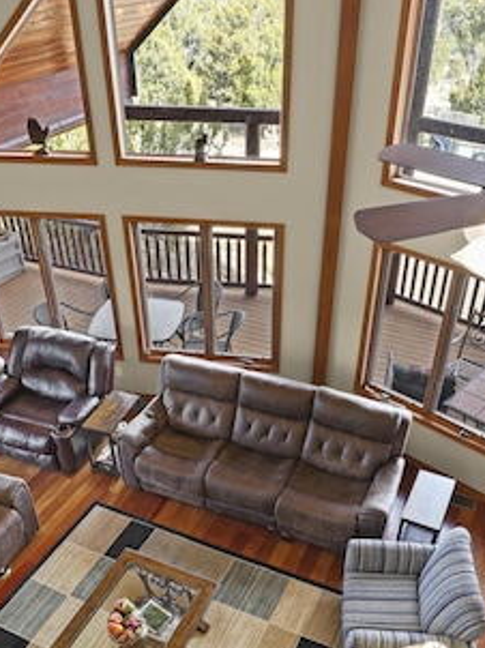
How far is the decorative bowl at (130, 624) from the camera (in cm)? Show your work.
Opposite edges: (125, 598), (125, 645)
True size ≈ 31.6 cm
Size in the image = 645 − 598 = 47 px
Focal length ≈ 640 px
Depth = focal length × true size ÷ size in the image = 640 × 31.6 ÷ 47 = 430.3 cm
